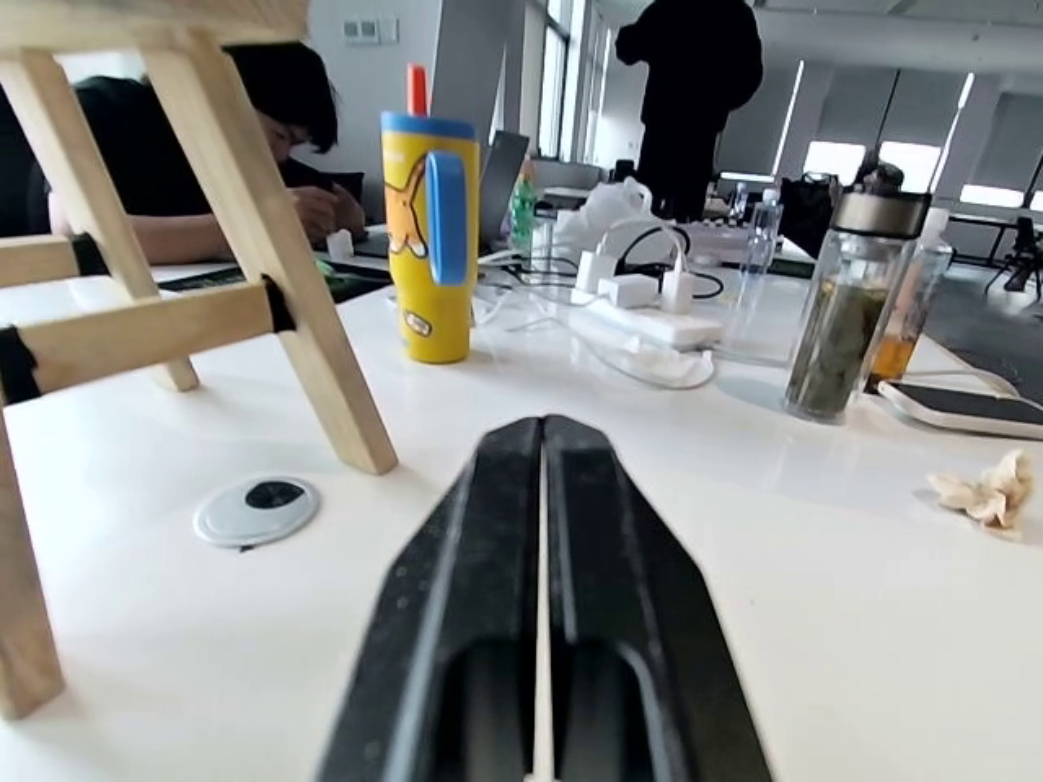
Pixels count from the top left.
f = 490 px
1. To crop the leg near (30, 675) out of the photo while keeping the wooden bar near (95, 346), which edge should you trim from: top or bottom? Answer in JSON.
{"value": "bottom"}
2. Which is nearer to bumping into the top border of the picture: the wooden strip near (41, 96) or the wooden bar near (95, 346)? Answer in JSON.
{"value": "the wooden strip"}
